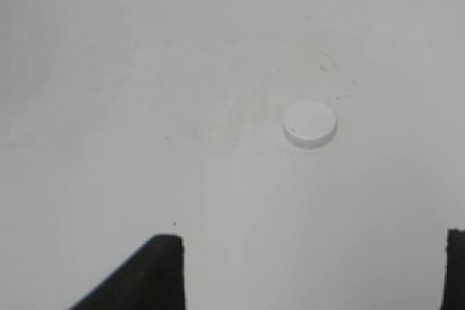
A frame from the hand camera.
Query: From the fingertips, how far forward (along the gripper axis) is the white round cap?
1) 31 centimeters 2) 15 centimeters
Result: 1
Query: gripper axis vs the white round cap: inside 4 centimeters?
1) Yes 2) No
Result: 2
